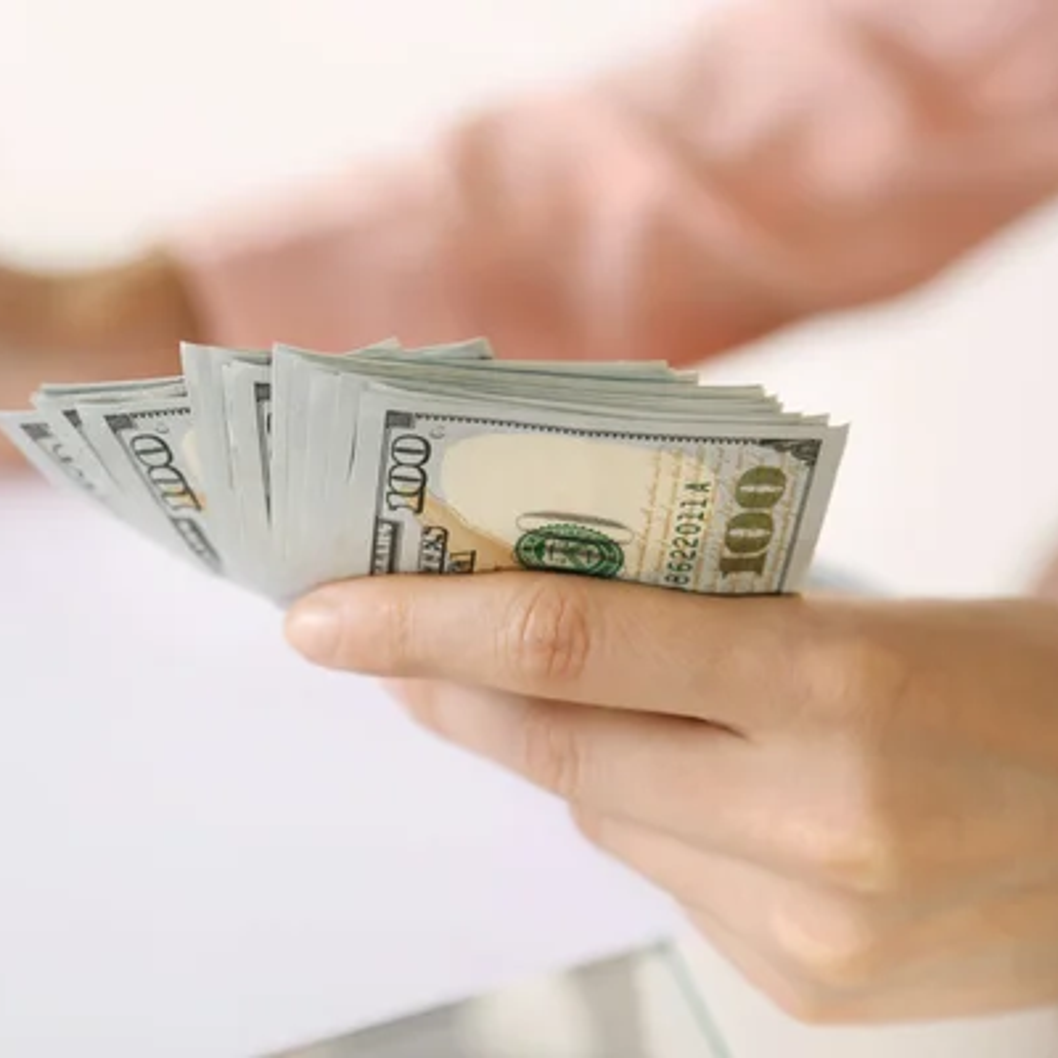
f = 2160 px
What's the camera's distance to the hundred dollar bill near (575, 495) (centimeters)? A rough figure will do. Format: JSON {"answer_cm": 30}
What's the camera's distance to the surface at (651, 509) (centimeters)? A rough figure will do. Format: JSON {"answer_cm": 30}
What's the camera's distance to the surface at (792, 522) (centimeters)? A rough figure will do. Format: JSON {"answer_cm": 31}
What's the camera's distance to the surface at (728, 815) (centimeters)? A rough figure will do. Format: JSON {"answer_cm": 31}
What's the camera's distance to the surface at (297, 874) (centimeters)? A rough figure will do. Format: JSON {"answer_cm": 37}
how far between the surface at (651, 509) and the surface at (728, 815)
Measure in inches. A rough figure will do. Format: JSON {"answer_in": 2}
